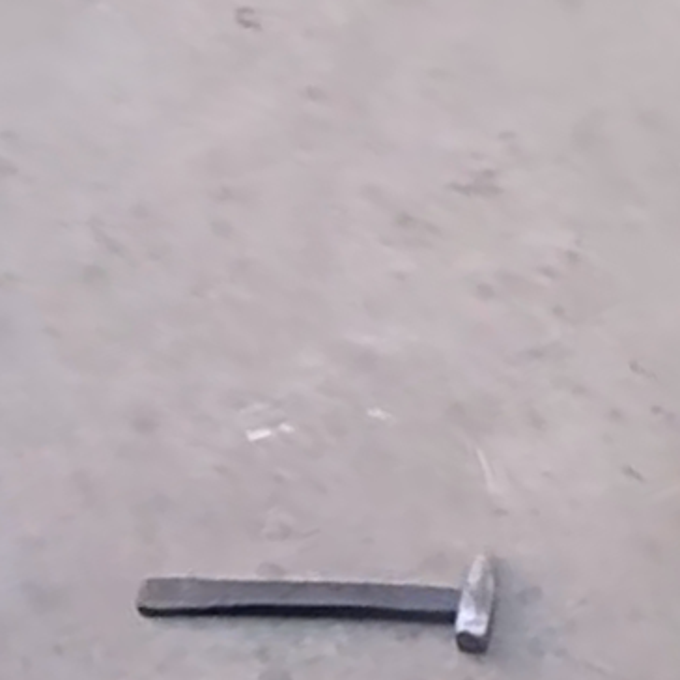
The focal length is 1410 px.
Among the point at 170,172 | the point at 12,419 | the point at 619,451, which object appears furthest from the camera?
the point at 170,172

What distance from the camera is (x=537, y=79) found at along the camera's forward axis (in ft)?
5.082

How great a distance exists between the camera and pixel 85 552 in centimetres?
116.5

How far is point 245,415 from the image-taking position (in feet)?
4.030

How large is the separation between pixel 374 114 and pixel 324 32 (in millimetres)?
135

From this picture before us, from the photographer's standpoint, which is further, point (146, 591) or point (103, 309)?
point (103, 309)

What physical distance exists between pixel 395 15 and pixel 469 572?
29.23 inches

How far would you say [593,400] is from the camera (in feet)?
3.994

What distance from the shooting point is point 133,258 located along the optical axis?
4.534ft

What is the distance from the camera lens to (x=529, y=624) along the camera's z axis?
1.050m

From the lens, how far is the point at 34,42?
5.503 ft

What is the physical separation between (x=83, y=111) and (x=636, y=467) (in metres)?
0.750

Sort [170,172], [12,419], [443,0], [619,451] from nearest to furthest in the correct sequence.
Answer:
[619,451] → [12,419] → [170,172] → [443,0]

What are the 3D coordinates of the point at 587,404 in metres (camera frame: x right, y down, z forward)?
(0.216, 0.056, 1.216)

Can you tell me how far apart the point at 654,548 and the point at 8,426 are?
579mm

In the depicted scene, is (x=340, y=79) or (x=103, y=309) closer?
(x=103, y=309)

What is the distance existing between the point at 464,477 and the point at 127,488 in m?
0.283

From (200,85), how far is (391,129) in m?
0.224

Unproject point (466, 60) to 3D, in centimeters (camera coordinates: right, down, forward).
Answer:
(13.9, -30.6, 155.0)

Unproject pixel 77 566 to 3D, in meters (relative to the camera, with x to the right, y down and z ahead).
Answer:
(-0.210, 0.183, 1.156)

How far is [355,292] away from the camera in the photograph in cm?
131.9

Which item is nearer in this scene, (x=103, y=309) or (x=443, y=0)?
(x=103, y=309)

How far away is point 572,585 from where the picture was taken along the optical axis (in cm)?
106.7
